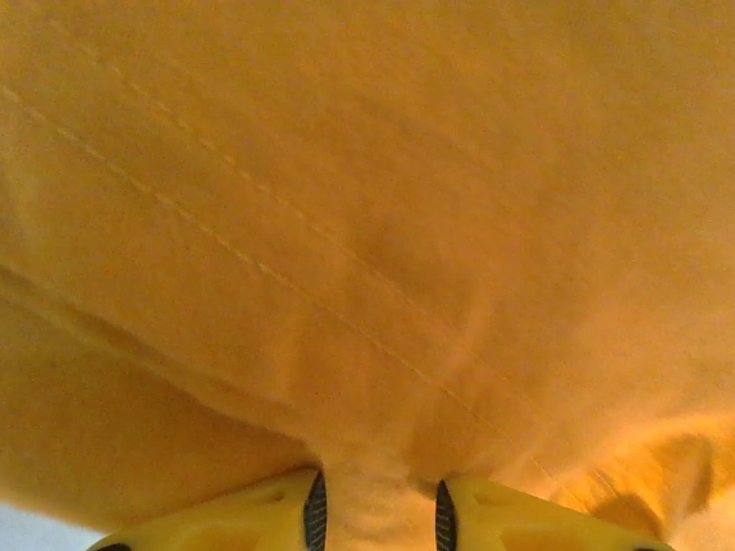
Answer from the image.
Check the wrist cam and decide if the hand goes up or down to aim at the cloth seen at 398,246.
Up
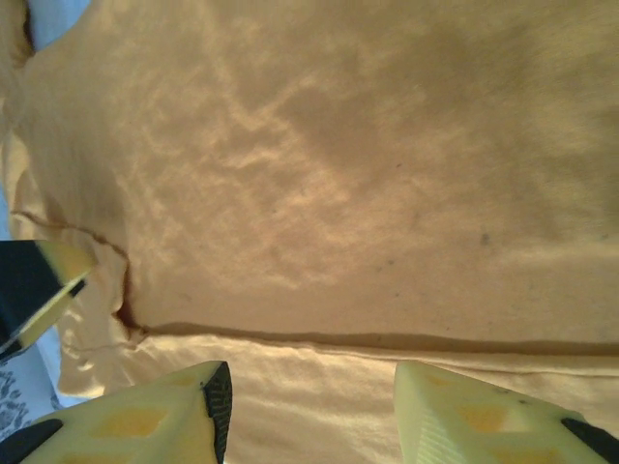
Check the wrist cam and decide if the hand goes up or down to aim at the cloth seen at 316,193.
Up
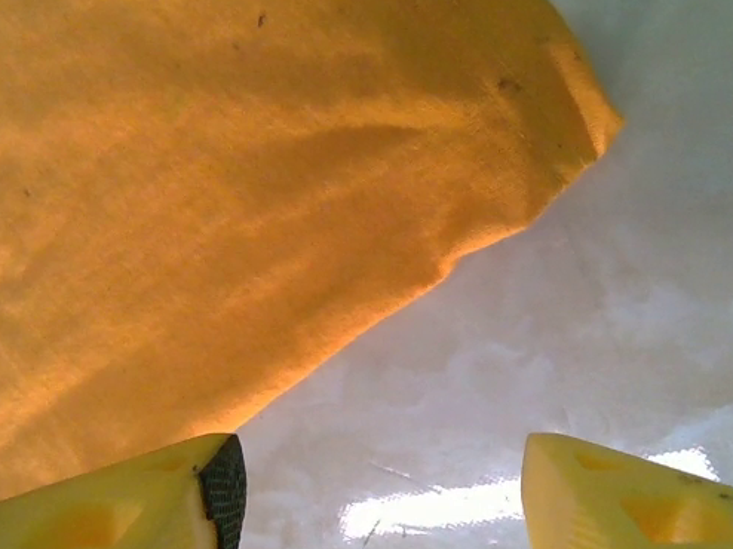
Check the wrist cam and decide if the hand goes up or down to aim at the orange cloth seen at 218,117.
Up
